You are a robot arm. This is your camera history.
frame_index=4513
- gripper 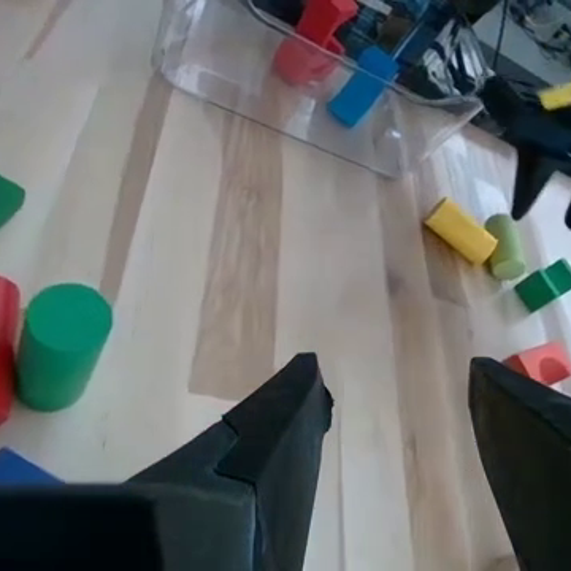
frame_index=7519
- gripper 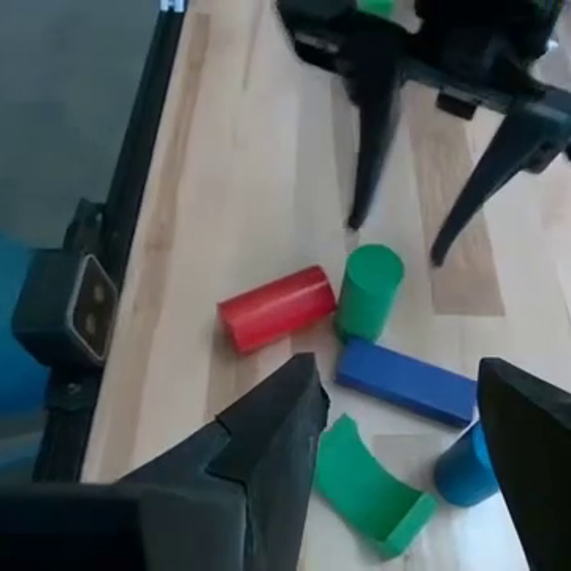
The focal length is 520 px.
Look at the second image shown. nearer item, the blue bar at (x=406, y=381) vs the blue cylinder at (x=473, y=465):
The blue cylinder
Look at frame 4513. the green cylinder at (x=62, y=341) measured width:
28 millimeters
